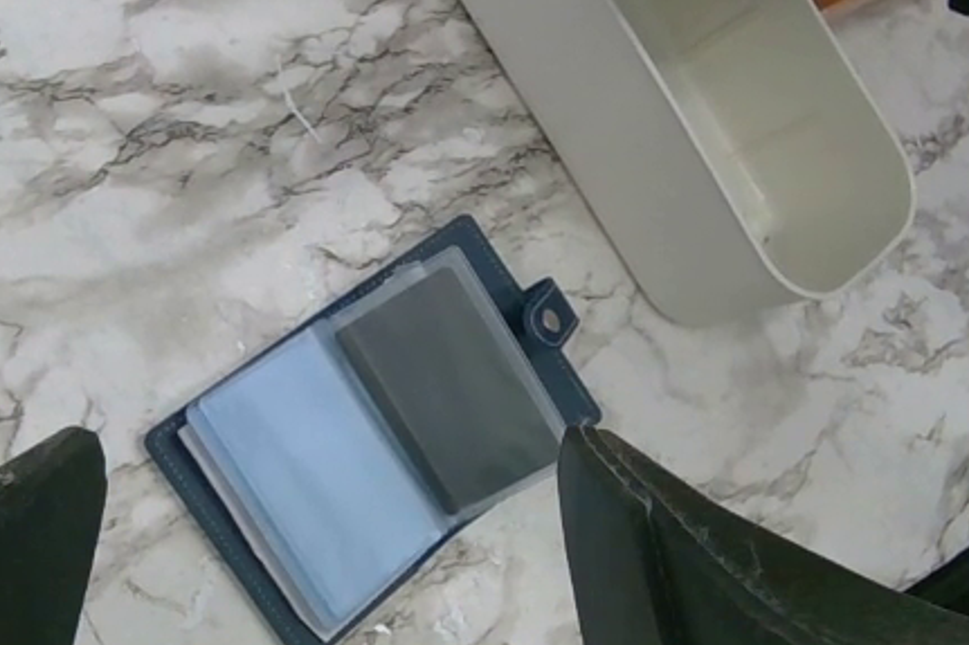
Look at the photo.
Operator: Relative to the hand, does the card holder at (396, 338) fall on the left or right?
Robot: right
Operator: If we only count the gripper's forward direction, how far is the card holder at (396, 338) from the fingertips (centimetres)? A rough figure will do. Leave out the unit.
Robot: 15
